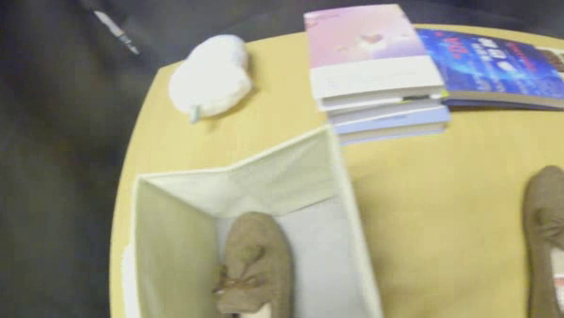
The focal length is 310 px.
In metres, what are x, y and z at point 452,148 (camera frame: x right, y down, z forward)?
(0.226, -0.026, 0.378)

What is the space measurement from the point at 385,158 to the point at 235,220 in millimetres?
212

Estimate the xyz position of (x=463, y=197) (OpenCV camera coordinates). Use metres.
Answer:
(0.221, 0.047, 0.334)

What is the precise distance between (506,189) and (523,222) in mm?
56

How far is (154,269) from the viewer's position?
245 mm

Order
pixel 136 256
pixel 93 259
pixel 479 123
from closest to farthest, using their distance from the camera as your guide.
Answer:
pixel 136 256, pixel 479 123, pixel 93 259

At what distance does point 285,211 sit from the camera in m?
0.365

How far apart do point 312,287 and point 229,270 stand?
0.098 m

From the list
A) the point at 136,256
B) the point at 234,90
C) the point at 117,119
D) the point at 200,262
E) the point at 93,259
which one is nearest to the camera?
the point at 136,256

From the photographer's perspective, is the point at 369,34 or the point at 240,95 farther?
the point at 240,95

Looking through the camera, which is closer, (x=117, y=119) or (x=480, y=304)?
(x=480, y=304)

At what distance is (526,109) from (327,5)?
0.483 m

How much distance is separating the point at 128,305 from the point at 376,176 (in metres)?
0.408

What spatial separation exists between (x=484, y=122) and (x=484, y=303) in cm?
29.6

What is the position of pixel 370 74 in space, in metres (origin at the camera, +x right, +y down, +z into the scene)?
(0.099, -0.122, 0.359)

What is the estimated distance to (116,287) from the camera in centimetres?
39.5

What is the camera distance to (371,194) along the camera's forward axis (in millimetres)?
369

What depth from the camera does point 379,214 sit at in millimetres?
351

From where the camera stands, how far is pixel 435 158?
0.375m

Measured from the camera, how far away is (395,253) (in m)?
0.317

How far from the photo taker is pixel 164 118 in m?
0.568

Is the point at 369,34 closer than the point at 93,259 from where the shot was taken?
Yes

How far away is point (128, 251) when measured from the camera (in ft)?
1.384
